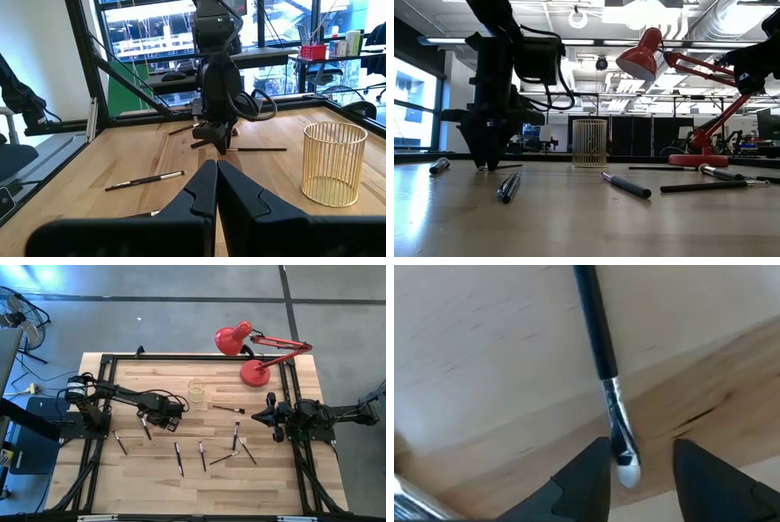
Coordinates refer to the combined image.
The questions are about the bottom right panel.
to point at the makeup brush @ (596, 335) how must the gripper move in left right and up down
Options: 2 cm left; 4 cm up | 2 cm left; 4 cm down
2 cm left; 4 cm up
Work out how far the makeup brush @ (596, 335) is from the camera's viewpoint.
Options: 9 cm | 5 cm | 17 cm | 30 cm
9 cm
